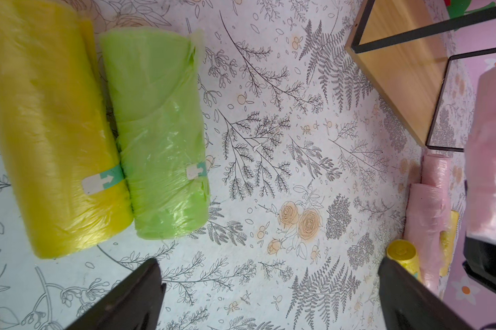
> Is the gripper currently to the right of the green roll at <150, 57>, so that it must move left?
Yep
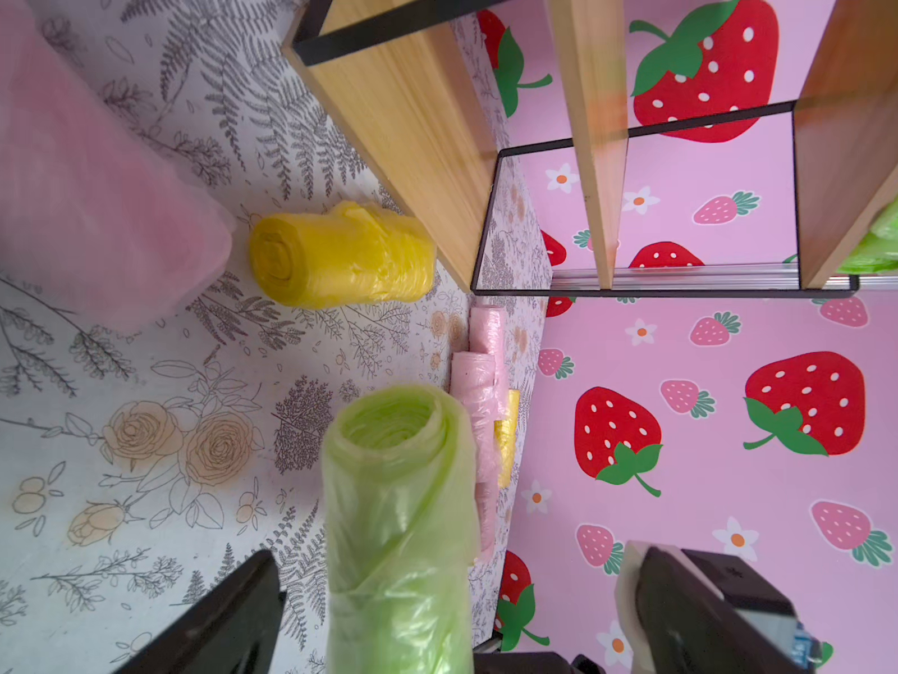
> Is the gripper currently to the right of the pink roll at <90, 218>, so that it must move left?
Yep
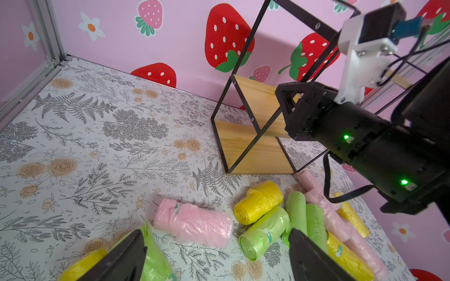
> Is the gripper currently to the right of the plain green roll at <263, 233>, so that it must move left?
Nope
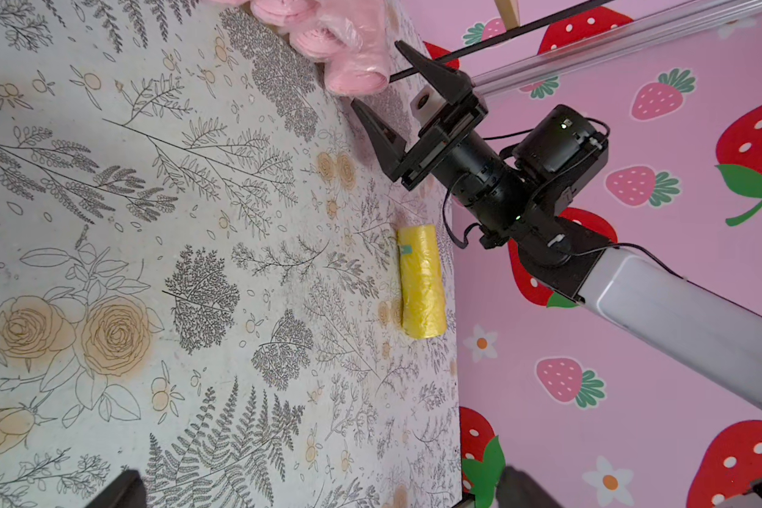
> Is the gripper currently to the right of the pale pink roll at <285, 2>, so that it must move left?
Yep
